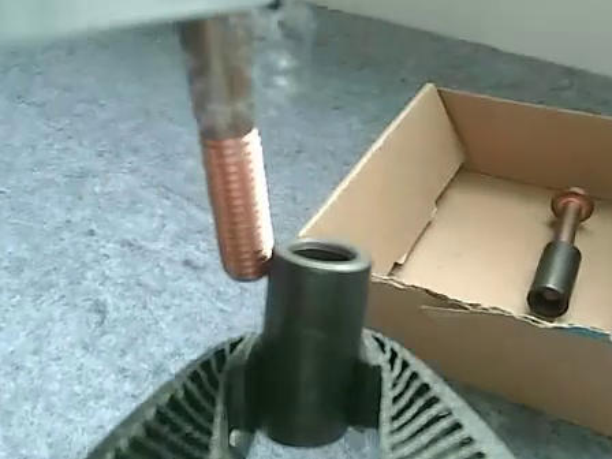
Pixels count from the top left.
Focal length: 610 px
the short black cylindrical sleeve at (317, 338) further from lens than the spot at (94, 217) No
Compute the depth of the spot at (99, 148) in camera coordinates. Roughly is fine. 0.43 m
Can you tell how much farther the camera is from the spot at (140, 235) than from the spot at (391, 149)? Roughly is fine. 0.05 m
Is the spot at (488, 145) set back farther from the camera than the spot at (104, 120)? No
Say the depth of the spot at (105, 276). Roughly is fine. 0.32 m
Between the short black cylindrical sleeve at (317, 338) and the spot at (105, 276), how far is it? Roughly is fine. 0.24 m
